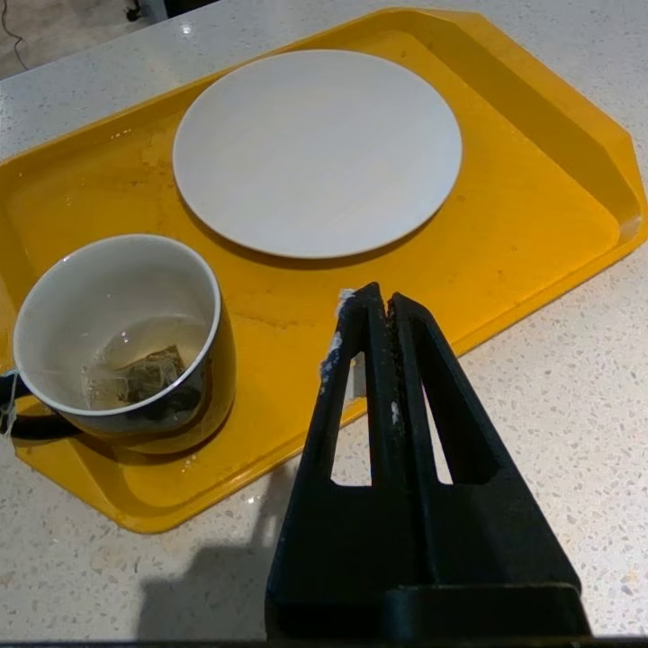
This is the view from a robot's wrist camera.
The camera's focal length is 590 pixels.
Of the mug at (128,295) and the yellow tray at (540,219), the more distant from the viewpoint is the yellow tray.
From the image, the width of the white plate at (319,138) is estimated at 20.2 centimetres.
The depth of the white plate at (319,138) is 43.1 centimetres.
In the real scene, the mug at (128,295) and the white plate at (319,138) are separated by 20.4 centimetres, point to point.
